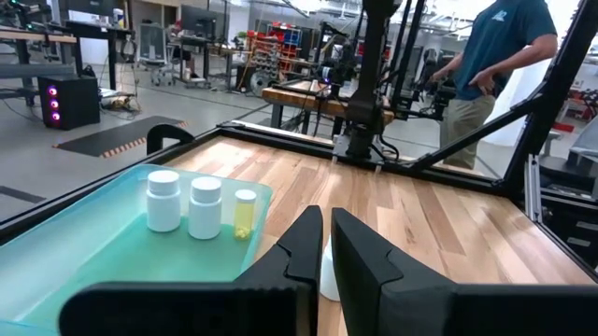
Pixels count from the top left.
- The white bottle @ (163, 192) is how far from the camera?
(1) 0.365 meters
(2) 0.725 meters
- 1
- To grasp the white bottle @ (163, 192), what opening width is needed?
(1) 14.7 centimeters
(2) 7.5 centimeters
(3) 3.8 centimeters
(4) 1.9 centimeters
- 3
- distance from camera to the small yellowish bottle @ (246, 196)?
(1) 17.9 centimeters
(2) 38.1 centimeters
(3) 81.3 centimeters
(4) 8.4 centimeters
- 2
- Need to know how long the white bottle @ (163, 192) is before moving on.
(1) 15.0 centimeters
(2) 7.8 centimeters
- 2
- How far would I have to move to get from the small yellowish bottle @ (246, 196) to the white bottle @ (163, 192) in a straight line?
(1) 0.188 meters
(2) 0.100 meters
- 2
